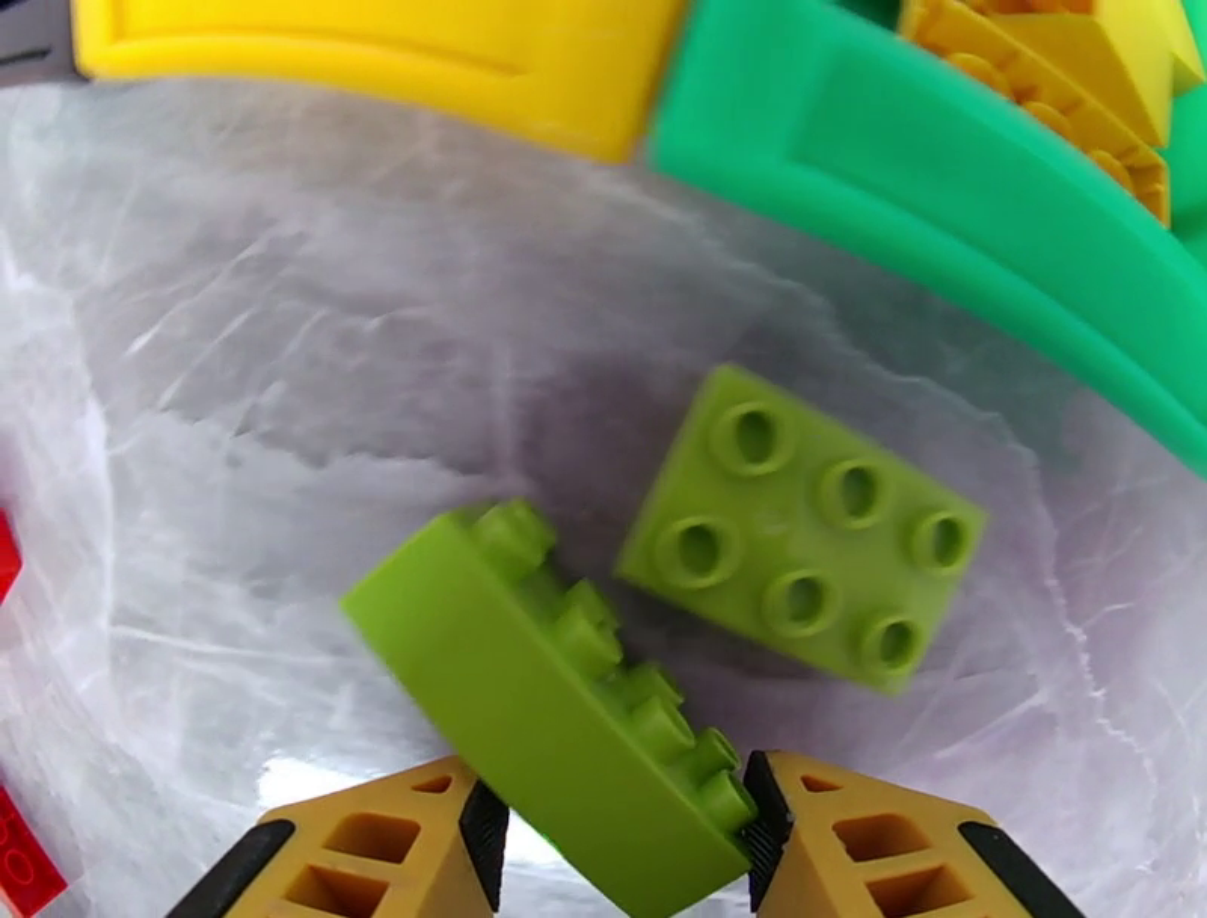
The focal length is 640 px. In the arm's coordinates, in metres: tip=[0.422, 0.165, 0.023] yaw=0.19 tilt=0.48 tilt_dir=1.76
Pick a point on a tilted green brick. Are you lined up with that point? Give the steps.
Tilted green brick: pixel (528, 680)
Going straight down, the gripper lands at: (635, 779)
Error right in the picture: about -0.013 m
Error up in the picture: about 0.024 m
Picture right, in the arm's axes = (cos(yaw), sin(yaw)) = (cos(0.19), sin(0.19)) = (0.982, 0.189)
Picture up, in the arm's axes = (-sin(yaw), cos(yaw)) = (-0.189, 0.982)
Move = error right * picture right + error up * picture up = -0.013 * (0.982, 0.189) + 0.024 * (-0.189, 0.982) = (-0.017, 0.021) m
Target = tip + move = (0.422, 0.165) + (-0.017, 0.021) = (0.405, 0.186) m
Distance to move = sqrt((-0.017)^2 + 0.021^2) = 0.027 m
Lined up (within 0.02 m)? 0.027 >= 0.02, so no
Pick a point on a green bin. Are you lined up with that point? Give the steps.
Green bin: pixel (906, 197)
Going straight down, the gripper lands at: (635, 779)
Error right in the picture: about 0.032 m
Error up in the picture: about 0.079 m
Picture right, in the arm's axes = (cos(yaw), sin(yaw)) = (cos(0.19), sin(0.19)) = (0.982, 0.189)
Picture up, in the arm's axes = (-sin(yaw), cos(yaw)) = (-0.189, 0.982)
Move = error right * picture right + error up * picture up = 0.032 * (0.982, 0.189) + 0.079 * (-0.189, 0.982) = (0.016, 0.084) m
Target = tip + move = (0.422, 0.165) + (0.016, 0.084) = (0.438, 0.249) m
Distance to move = sqrt(0.016^2 + 0.084^2) = 0.086 m
Lined up (within 0.02 m)? 0.086 >= 0.02, so no
